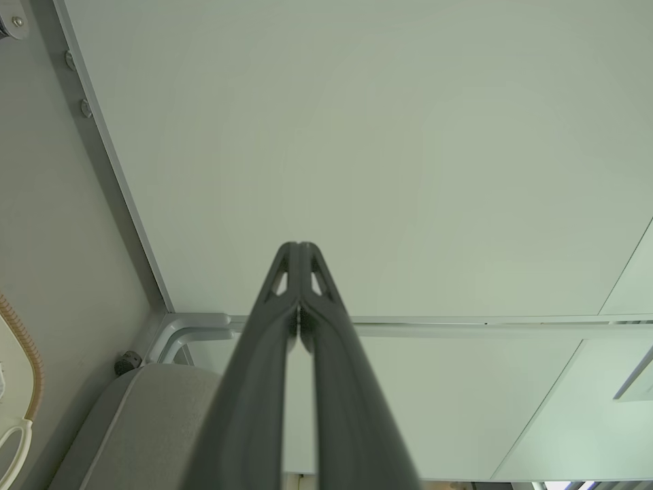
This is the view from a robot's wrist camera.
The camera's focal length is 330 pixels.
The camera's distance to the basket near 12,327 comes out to 34.6cm.
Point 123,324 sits 78.7cm from the camera.
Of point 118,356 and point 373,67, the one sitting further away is point 118,356.
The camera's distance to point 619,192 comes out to 68.3cm.
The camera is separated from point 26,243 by 50.6cm.
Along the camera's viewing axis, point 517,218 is 72.3cm out.
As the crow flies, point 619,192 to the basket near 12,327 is 101.5cm.
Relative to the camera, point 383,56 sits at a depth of 54.3cm.
